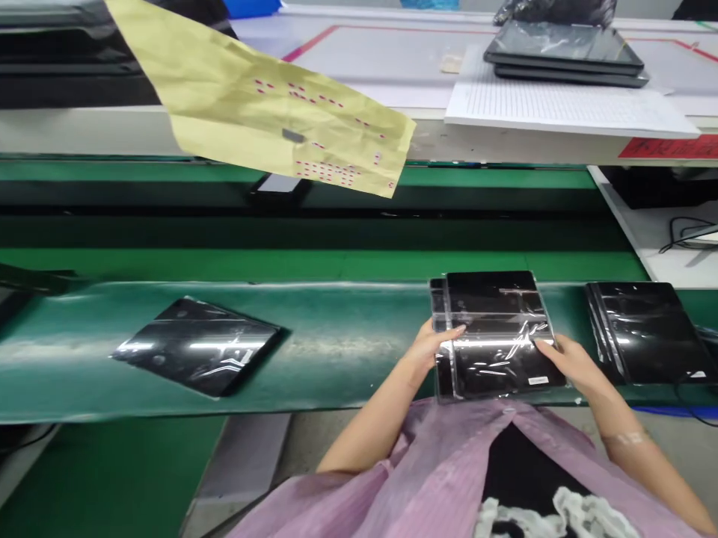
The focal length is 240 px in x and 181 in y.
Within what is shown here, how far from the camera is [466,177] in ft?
2.64

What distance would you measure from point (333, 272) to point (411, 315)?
0.26 m

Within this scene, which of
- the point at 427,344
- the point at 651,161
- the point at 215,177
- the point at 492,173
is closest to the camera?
the point at 651,161

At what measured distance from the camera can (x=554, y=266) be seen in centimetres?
50.9

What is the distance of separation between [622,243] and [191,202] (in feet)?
4.78

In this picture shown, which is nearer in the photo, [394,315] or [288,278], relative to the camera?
[394,315]

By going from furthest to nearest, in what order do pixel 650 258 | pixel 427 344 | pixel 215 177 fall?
1. pixel 215 177
2. pixel 650 258
3. pixel 427 344

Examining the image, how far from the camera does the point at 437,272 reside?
2.037 feet

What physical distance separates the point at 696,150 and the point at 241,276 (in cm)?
89.0

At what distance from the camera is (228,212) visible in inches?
41.87

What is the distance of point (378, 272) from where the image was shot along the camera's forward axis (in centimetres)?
67.1

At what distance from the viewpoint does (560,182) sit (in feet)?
2.21

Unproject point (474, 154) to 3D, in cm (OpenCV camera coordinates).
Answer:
(10.7, -15.1, 21.3)

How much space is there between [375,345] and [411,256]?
32.2 centimetres

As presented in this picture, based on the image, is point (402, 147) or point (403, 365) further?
point (403, 365)

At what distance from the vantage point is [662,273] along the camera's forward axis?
0.39 meters

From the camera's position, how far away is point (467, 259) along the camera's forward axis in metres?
0.63

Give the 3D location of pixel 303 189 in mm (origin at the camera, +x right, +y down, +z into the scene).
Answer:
(-164, -346, 921)

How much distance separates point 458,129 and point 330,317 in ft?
1.83

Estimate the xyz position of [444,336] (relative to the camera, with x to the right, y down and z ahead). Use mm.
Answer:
(126, 141, 356)

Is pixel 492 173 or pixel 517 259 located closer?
pixel 517 259

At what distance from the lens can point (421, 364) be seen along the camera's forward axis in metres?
0.36

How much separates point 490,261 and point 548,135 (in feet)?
1.59
